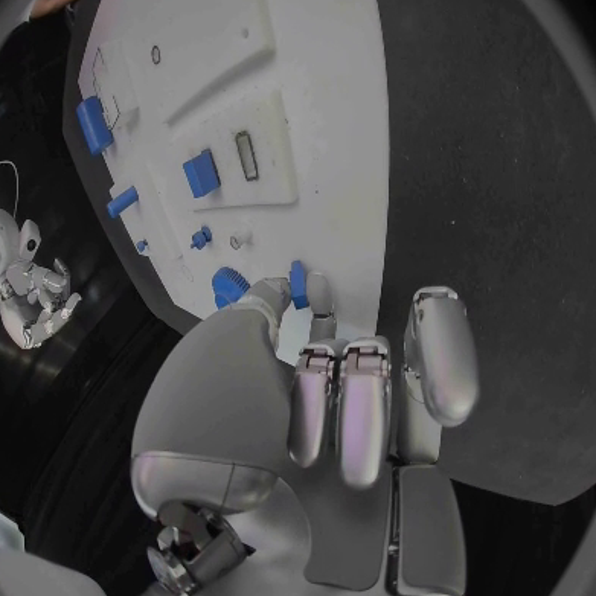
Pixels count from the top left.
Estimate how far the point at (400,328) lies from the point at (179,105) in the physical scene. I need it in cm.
19.6 cm
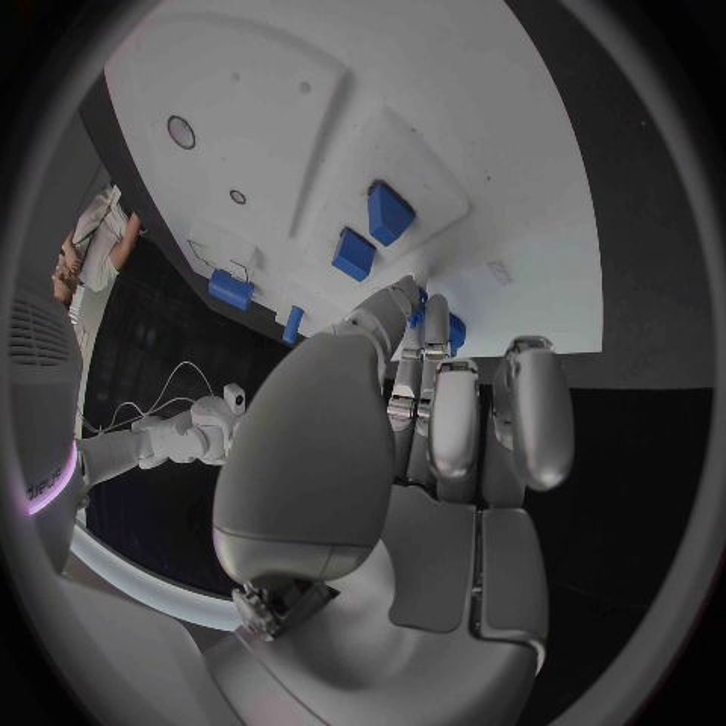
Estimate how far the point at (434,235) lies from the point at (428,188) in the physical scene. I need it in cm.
3.3 cm
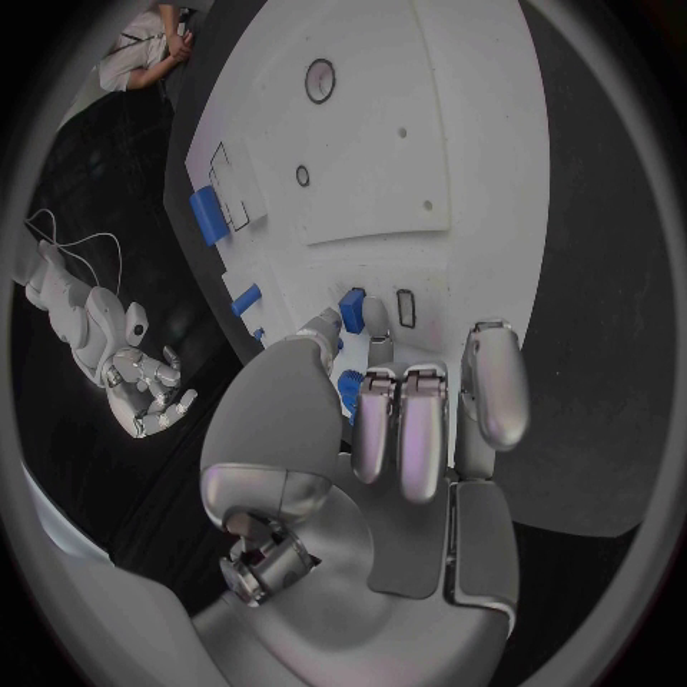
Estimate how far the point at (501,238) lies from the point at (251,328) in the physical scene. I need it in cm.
33.3 cm
